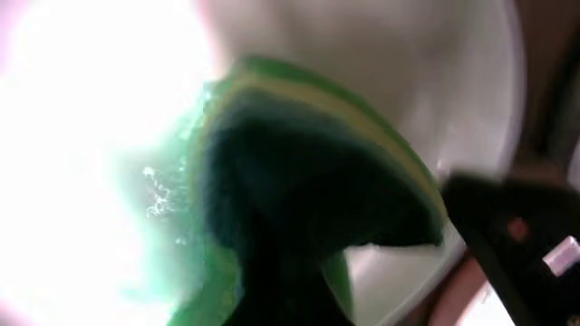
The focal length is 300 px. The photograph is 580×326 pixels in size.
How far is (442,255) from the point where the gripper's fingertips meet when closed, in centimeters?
12.8

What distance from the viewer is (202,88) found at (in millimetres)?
78

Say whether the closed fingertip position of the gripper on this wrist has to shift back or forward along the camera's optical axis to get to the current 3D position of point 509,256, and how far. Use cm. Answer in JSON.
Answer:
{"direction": "forward", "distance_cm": 1.9}

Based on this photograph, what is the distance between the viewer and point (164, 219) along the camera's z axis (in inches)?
3.73

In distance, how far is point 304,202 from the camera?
0.091m

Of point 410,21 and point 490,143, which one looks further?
point 490,143

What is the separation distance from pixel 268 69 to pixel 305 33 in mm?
14

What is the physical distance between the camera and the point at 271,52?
8.0 cm

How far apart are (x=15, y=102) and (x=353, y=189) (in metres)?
0.089

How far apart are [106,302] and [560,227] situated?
6.22 inches

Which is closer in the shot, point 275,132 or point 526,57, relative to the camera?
point 275,132

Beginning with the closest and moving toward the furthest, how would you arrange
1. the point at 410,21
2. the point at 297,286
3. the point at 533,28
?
the point at 297,286, the point at 410,21, the point at 533,28

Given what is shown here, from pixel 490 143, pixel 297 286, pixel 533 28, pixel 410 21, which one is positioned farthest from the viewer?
pixel 490 143

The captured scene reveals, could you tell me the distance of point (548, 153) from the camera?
0.520 feet

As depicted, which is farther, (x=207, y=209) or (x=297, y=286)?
(x=207, y=209)

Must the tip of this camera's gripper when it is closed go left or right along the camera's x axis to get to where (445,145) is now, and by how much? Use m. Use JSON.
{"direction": "right", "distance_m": 0.067}

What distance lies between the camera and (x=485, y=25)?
0.103 metres

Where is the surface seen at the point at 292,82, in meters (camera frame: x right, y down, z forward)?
(0.000, -0.023, 0.085)

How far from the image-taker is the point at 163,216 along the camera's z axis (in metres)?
0.094

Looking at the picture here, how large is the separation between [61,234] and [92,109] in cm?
4.0

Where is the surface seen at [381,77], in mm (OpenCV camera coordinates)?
(30, -29, 98)

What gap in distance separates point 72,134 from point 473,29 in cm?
12.8

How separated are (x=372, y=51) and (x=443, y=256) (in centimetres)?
14.5

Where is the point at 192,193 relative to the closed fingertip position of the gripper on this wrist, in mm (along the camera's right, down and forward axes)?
(-30, -24, -2)

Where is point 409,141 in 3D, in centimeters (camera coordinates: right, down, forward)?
(4.7, -0.9, 11.7)

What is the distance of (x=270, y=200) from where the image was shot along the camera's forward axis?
9.0cm

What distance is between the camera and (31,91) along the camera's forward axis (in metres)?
0.065
